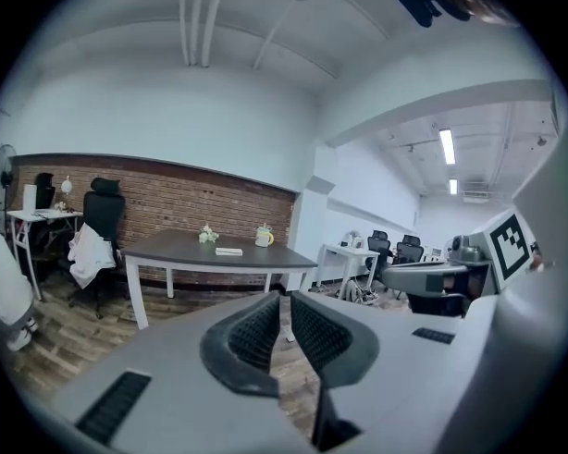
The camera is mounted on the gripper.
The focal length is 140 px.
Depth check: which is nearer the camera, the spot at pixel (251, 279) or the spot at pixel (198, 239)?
spot at pixel (198, 239)
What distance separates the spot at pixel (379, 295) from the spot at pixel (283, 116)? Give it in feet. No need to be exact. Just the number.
10
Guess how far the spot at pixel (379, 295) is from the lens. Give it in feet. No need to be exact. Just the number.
7
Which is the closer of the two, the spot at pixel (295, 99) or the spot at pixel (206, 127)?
spot at pixel (206, 127)
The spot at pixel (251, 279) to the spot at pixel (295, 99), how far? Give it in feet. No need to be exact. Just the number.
8
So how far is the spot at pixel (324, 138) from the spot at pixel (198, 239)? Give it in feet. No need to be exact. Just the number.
6
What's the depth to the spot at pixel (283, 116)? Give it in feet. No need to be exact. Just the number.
5
